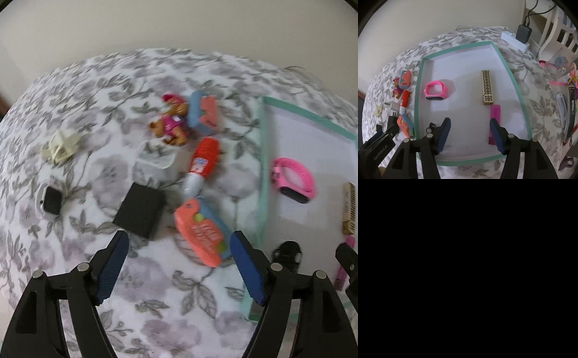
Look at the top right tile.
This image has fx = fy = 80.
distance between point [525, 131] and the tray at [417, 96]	260 millimeters.
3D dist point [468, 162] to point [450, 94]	152 millimeters.
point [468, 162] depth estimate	122 millimeters.
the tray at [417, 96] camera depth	182 millimeters.
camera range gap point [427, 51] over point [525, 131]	152 millimeters.
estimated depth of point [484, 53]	233 millimeters.
